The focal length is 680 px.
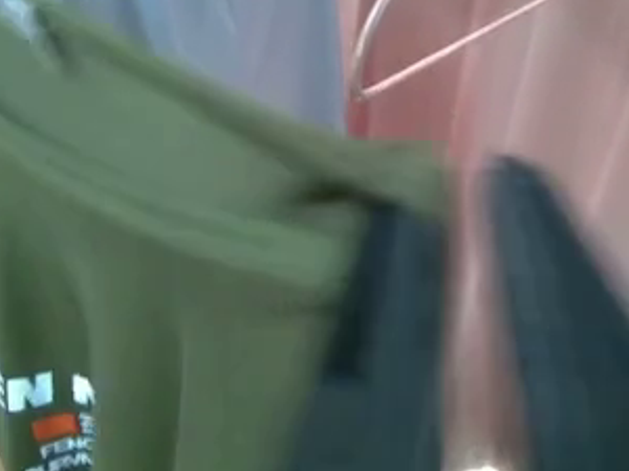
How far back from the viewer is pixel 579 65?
0.657m

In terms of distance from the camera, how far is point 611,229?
2.392 ft

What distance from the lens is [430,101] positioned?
79.0 cm

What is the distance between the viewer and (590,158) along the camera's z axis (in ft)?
2.301

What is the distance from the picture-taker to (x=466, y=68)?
2.389ft

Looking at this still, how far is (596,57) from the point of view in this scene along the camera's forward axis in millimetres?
644

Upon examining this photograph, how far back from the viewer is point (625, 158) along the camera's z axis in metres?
0.680
